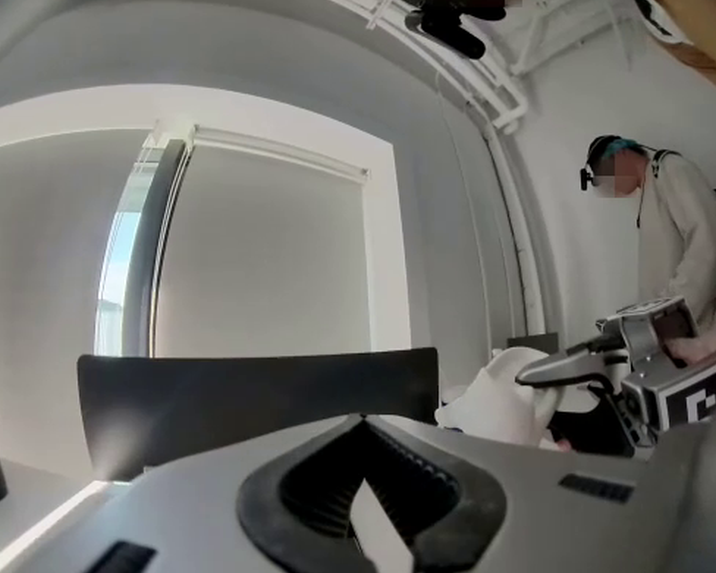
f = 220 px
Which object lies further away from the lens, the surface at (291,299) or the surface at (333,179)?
The surface at (333,179).

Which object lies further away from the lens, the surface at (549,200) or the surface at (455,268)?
The surface at (549,200).

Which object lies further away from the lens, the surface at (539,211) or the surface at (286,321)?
The surface at (539,211).

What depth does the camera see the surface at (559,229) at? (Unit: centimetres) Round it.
About 138 centimetres.

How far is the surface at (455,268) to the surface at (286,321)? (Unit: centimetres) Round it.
About 67 centimetres.

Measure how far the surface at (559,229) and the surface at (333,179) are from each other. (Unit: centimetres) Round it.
About 176 centimetres.

